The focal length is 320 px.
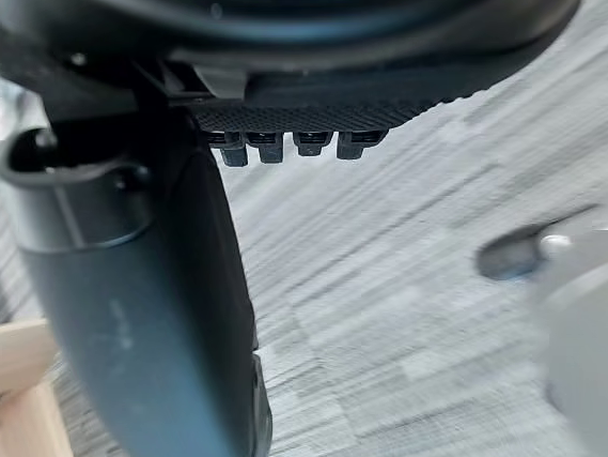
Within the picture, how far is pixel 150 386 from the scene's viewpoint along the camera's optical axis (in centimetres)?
5.9

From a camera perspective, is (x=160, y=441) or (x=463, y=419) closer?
(x=160, y=441)

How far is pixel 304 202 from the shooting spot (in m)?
0.667

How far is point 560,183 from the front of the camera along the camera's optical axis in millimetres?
490

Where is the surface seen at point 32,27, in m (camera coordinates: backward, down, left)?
(-0.043, -0.028, 0.038)

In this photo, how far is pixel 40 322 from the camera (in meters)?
0.850

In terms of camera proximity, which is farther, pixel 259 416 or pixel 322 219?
pixel 322 219

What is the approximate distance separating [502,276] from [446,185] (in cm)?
17.1

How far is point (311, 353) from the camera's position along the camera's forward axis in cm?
66.9

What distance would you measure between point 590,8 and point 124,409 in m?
0.714

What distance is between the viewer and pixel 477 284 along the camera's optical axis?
0.537 meters

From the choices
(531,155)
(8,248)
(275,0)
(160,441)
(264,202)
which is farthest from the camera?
(8,248)

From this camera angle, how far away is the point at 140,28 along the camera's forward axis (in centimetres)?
4.4

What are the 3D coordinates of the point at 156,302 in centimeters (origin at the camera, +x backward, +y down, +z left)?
(-5.2, 1.2, 2.4)

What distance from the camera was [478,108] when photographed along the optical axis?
530 mm

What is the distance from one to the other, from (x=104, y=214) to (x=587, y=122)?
0.638 metres

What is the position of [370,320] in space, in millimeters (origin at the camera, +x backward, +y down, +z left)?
(-614, 174, -125)

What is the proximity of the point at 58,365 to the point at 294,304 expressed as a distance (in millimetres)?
934

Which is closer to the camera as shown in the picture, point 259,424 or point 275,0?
point 275,0

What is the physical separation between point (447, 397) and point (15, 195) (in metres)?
0.660

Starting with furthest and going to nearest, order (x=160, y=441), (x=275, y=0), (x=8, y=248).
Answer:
(x=8, y=248), (x=160, y=441), (x=275, y=0)

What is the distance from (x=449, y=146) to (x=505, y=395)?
0.416 meters

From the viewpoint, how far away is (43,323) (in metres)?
0.855
